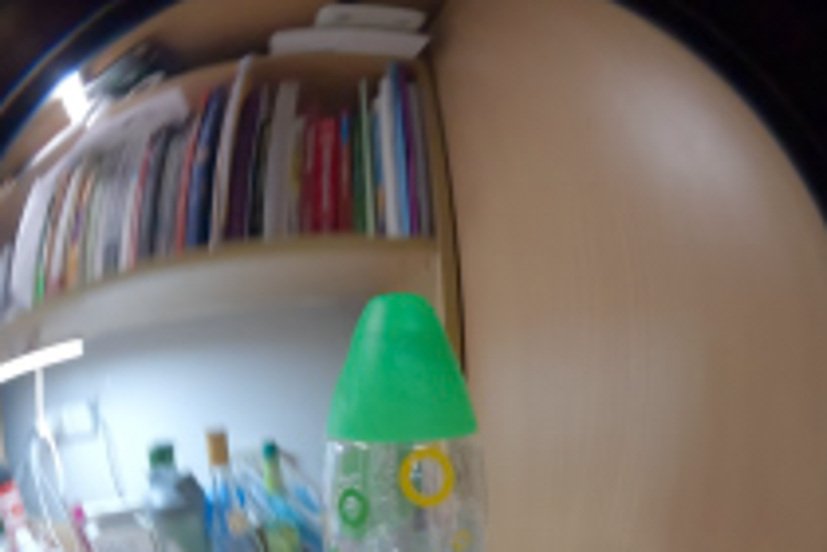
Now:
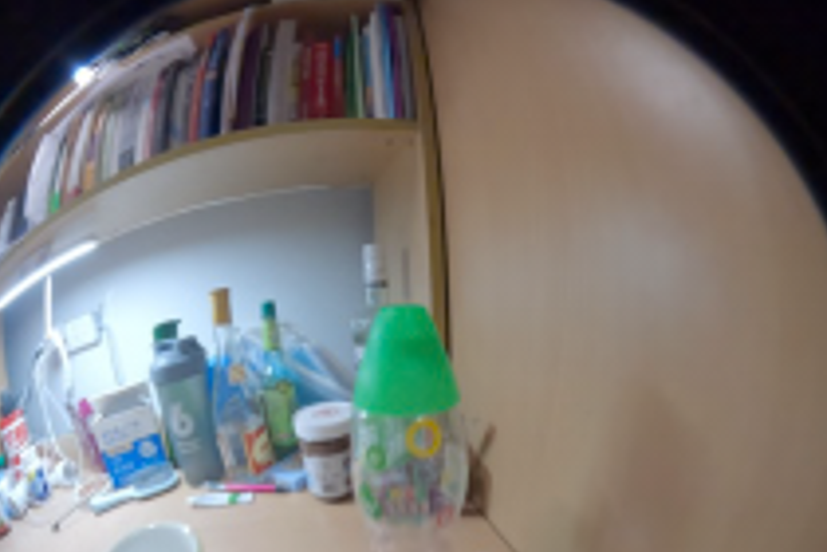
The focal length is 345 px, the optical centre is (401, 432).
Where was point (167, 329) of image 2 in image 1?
[163, 453]
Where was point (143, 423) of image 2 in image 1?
[141, 545]
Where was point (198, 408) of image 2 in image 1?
[197, 545]
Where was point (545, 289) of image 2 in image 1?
[578, 492]
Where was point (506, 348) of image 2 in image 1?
[527, 536]
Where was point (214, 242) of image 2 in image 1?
[214, 349]
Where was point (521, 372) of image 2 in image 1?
out of view
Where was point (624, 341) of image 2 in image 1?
out of view
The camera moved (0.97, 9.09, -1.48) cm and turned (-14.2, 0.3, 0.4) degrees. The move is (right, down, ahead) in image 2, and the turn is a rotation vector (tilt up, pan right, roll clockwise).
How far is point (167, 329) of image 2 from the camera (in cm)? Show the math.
Same point in image 1: (163, 453)
Lens distortion: too large to triangulate
Depth by eye ≈ 43.6 cm
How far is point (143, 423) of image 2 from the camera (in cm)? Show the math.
Same point in image 1: (141, 545)
Lens distortion: too large to triangulate
Depth by eye ≈ 44.4 cm
